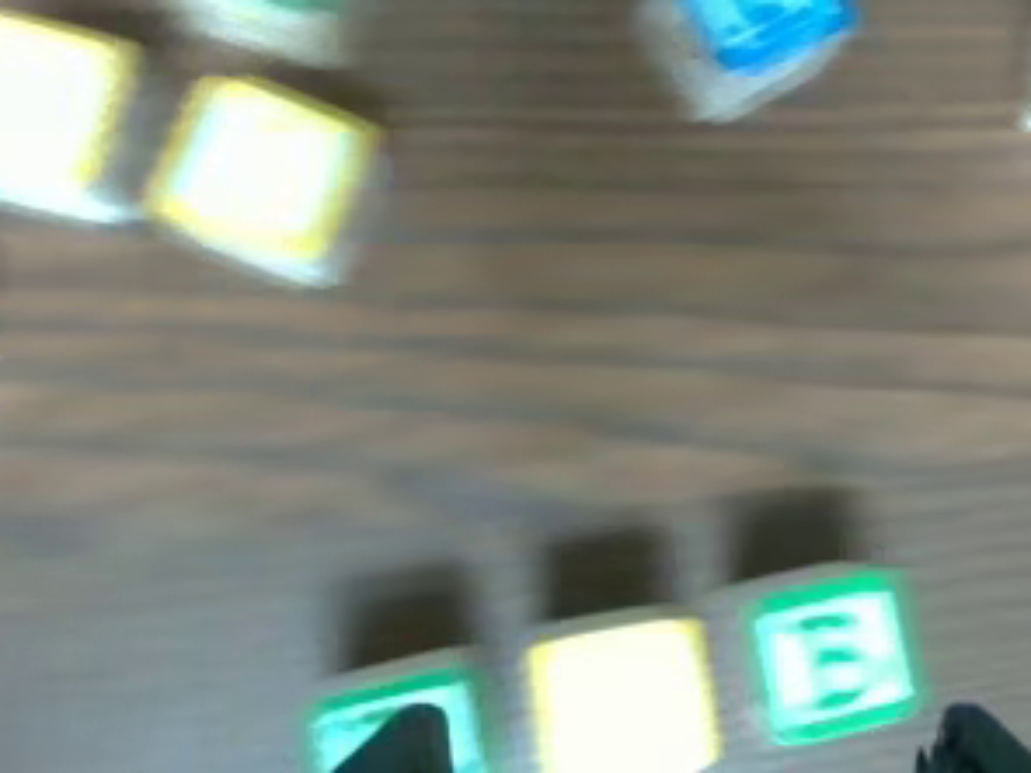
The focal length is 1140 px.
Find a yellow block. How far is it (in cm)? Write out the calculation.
Pixel: (621, 677)
Edge pixels: (534, 720), (713, 693)
Size in pixels = √((713 - 534)² + (720 - 693)²) = 181 px
Real size ≈ 3.5 cm
Distance = focal length × real size / size in pixels = 1140 × 3.5 / 181 = 22.0 cm
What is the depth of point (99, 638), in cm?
23.4
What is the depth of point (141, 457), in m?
0.239
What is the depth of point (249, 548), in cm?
24.0
